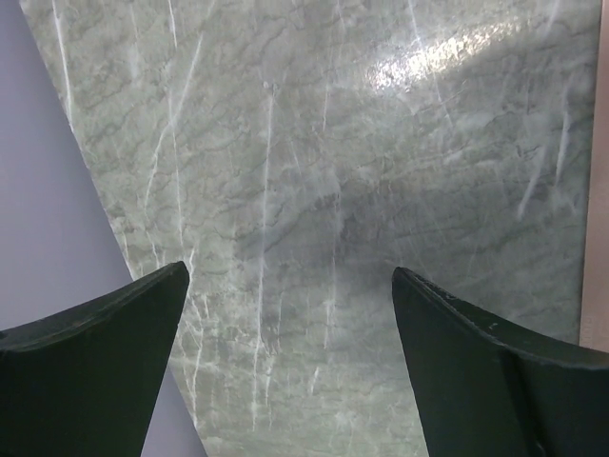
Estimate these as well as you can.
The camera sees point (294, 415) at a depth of 211mm.
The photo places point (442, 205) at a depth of 136mm.
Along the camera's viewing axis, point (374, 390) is 180mm out.
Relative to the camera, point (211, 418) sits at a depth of 249mm.
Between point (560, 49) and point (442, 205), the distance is 57mm.
